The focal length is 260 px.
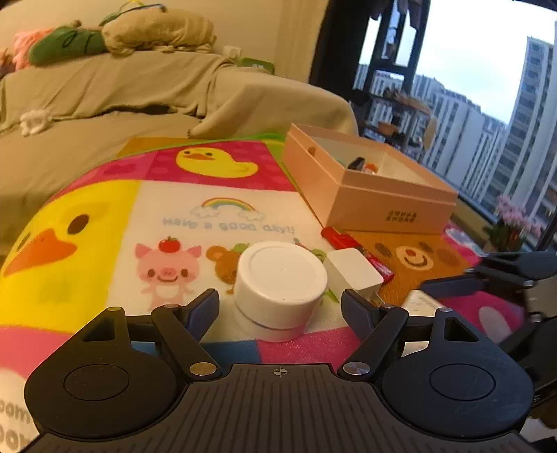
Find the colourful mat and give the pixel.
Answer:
(104, 222)

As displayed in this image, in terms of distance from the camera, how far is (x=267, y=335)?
14.6cm

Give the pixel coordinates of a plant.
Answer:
[511, 226]

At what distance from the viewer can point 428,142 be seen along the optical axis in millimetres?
1989

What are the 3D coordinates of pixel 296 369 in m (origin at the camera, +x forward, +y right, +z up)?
(0.059, 0.004, -0.035)

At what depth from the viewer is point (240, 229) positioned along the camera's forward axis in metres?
0.237

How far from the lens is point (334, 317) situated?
0.577ft

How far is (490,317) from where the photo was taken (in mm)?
191

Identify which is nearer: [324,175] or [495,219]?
[324,175]

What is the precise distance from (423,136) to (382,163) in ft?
6.755

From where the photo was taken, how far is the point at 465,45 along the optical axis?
1505 millimetres

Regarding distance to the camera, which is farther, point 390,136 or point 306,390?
point 390,136

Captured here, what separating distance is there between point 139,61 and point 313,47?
2.178 feet

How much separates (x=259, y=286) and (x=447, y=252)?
0.912ft

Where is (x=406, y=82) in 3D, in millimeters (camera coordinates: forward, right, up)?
(2210, 1356, 1582)

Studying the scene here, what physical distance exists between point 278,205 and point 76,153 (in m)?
0.550

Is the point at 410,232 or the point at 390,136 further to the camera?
the point at 390,136

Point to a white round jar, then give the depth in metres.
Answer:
(281, 278), 0.143 metres

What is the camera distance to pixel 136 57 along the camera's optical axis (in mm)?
741

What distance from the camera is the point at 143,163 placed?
31.1 centimetres
